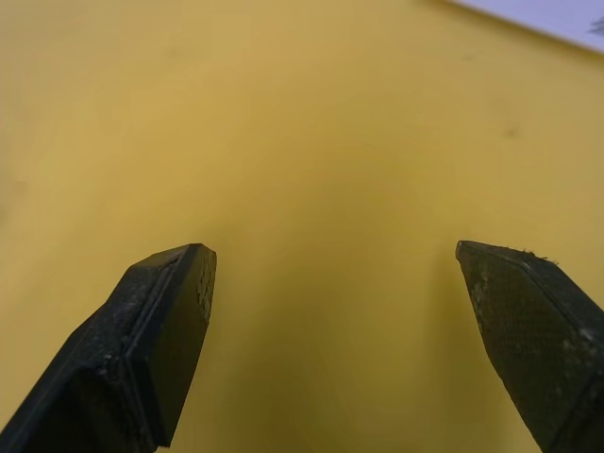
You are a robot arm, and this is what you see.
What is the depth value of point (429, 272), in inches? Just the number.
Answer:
4.2
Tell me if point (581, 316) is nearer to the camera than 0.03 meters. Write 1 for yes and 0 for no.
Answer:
0
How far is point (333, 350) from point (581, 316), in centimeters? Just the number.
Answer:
5.5
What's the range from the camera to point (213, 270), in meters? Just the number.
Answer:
0.092
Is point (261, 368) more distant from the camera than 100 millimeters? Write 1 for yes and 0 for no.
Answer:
0
